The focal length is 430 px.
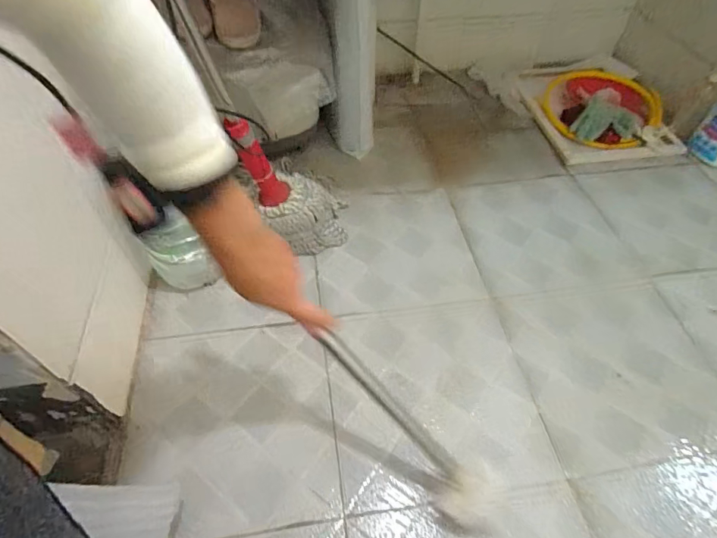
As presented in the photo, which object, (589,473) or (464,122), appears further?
(464,122)

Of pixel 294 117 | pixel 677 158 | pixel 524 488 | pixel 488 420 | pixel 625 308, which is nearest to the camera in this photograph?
pixel 524 488

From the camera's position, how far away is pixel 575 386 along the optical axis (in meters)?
0.652

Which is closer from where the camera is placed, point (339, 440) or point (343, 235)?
point (339, 440)

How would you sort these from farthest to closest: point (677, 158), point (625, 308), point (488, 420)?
1. point (677, 158)
2. point (625, 308)
3. point (488, 420)

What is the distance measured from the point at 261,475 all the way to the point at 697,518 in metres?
0.555

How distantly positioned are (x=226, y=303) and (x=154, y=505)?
0.344 metres

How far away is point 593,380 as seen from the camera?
656mm

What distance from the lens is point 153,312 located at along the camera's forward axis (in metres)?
0.724

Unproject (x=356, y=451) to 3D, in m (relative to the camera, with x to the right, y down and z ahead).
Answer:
(-0.003, 0.252, 0.592)

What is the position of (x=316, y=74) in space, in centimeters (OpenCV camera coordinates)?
(-7.7, -35.7, 78.8)

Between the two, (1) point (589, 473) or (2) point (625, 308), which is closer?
(1) point (589, 473)

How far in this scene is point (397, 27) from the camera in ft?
3.565

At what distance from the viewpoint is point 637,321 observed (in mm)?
708

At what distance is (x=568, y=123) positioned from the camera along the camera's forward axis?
104.9cm

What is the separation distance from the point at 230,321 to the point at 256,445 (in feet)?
0.691

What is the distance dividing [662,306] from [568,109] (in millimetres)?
572

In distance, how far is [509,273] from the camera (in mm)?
775

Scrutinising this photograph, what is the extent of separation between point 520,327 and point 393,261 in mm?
249

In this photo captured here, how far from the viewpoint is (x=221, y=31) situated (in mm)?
732

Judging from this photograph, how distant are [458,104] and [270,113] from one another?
1.792 ft

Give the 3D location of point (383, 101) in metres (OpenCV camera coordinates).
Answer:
(0.064, -0.434, 1.115)

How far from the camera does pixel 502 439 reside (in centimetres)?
60.1
